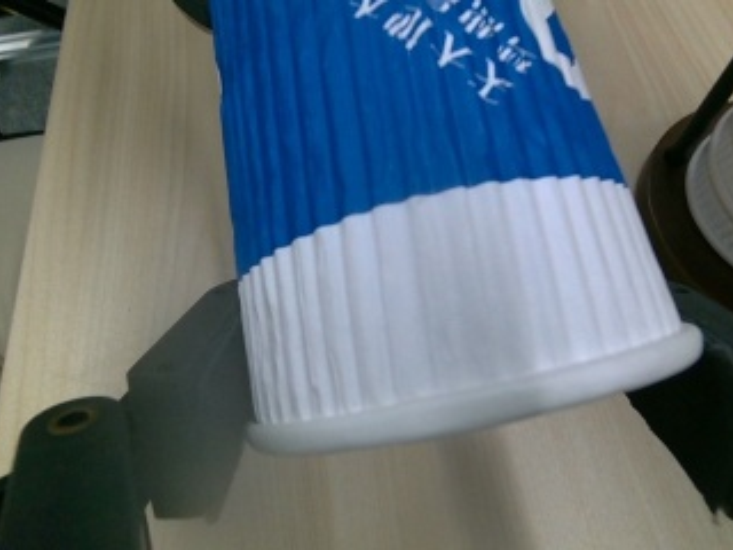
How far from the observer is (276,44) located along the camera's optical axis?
6.2cm

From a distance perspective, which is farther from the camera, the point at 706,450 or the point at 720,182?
the point at 720,182

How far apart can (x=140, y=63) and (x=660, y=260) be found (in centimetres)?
24.0

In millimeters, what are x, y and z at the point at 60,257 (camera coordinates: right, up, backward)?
(-115, 6, -195)

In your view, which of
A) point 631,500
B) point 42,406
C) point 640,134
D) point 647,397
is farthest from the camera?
point 640,134

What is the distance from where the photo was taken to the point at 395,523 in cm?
14.8

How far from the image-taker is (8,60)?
46.74 inches

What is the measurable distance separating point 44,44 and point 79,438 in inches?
57.27

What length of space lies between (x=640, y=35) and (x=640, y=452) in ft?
0.62

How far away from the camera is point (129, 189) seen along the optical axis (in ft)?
0.68

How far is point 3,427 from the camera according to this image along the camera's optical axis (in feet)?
0.56

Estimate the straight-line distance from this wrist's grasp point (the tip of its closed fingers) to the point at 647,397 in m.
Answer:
0.05

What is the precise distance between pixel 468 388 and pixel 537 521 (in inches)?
4.66

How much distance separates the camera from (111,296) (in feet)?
0.61

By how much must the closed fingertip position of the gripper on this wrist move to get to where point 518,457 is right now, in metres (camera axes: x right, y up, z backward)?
(0.032, -0.050, -0.040)

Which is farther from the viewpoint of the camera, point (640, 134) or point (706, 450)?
point (640, 134)

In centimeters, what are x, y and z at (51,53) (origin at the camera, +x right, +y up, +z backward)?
(-72.1, 50.9, -118.5)

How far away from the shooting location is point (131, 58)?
0.789ft

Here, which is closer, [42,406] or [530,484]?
[530,484]

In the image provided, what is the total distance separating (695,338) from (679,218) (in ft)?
0.43

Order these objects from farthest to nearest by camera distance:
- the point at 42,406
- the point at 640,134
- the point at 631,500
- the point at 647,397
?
the point at 640,134 → the point at 42,406 → the point at 631,500 → the point at 647,397

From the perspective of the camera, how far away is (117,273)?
19.1cm

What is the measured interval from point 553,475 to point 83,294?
0.570ft

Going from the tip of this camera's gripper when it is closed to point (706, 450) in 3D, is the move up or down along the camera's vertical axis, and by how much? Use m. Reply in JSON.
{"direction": "down", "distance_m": 0.019}

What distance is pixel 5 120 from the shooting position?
1.11 meters

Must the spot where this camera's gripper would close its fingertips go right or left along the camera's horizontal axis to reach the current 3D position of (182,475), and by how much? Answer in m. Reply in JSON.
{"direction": "left", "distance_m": 0.041}

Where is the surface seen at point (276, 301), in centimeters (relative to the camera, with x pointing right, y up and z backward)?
(-1.1, -0.3, -6.2)
